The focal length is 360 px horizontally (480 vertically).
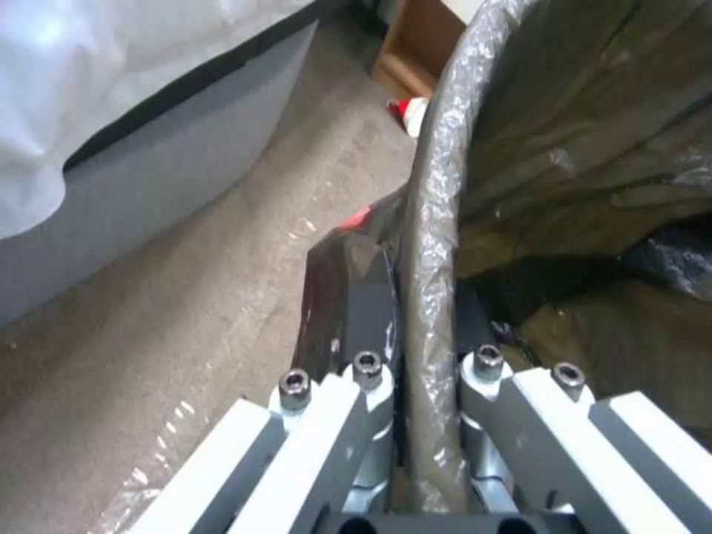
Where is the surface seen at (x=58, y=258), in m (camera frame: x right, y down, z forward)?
(-0.341, -0.009, 0.410)

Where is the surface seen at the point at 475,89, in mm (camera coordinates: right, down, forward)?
(40, -45, 119)

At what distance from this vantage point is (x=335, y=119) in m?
0.999

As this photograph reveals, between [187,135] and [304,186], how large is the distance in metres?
0.341

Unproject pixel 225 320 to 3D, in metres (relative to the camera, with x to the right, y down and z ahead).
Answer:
(-0.200, 0.058, 0.556)

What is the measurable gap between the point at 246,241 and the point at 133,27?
42.0 centimetres

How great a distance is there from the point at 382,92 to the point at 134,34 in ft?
3.490

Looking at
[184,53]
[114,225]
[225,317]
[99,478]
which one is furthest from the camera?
[225,317]

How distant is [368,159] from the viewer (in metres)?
0.988

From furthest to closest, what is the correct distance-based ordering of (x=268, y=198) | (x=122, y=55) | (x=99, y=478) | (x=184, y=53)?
1. (x=268, y=198)
2. (x=99, y=478)
3. (x=184, y=53)
4. (x=122, y=55)

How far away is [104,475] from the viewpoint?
39.2 cm

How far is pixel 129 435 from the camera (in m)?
0.421

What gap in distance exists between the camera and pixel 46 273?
1.339 ft

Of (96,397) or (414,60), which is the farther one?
(414,60)

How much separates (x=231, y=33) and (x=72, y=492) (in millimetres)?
390

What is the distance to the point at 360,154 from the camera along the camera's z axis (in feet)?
3.218

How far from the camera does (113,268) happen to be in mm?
506

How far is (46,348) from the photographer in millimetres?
422

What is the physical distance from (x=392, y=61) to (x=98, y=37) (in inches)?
43.18

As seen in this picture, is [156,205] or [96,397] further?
[156,205]

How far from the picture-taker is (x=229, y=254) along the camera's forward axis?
619 mm

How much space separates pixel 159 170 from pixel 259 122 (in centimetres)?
22.4

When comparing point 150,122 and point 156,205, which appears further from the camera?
point 156,205
